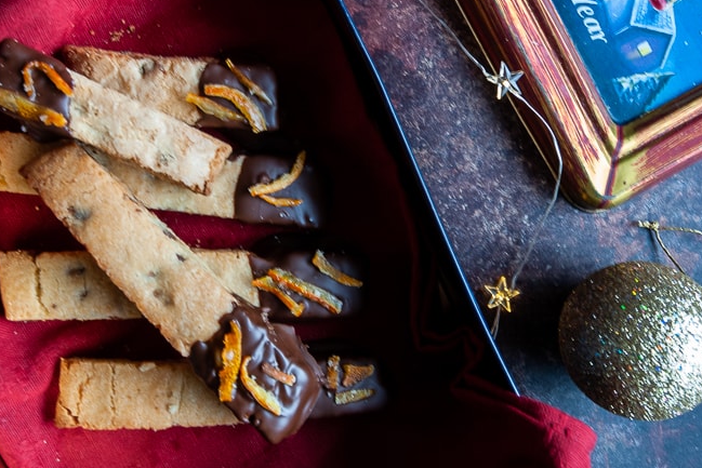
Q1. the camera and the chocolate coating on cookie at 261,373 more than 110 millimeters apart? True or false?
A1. True

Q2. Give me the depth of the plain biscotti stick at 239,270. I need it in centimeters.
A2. ~29.8 centimeters

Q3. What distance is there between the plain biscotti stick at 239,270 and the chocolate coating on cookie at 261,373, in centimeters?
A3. ~3.3 centimeters

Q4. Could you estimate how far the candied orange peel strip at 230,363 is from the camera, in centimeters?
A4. ~27.6 centimeters

